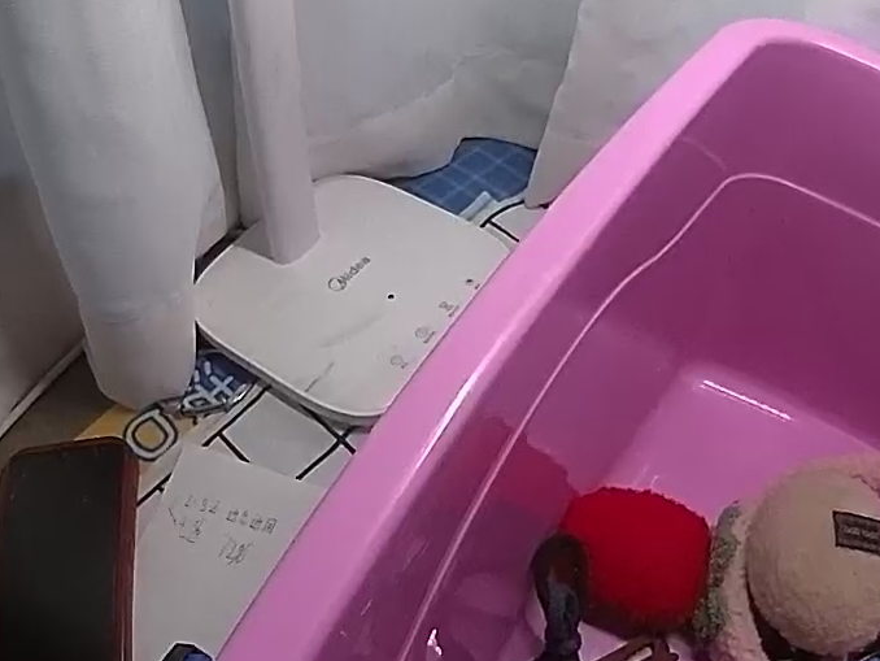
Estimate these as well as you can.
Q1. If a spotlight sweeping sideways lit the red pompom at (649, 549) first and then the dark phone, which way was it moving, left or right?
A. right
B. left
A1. B

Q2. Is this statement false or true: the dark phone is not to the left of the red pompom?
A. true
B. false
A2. B

